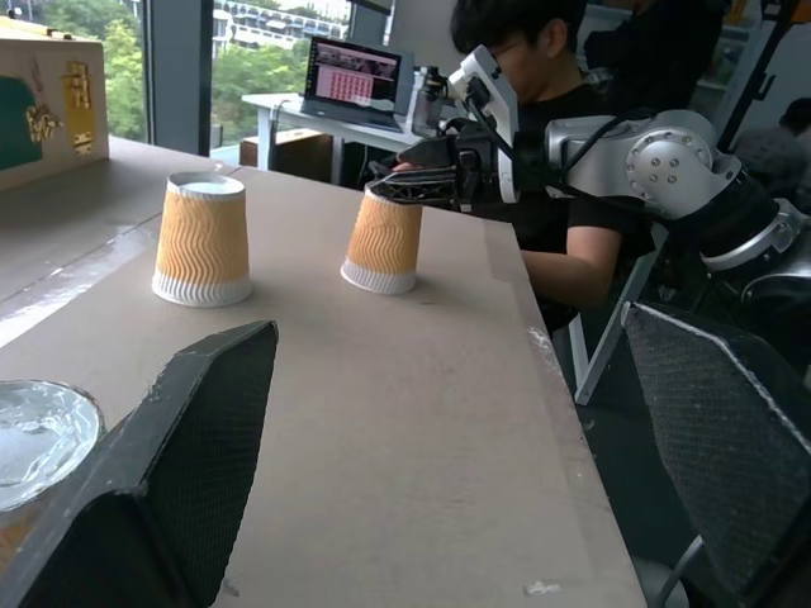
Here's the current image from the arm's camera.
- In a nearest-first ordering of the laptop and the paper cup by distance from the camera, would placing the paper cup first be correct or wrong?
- correct
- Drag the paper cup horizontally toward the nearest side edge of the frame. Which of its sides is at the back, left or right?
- right
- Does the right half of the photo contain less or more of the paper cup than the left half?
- less
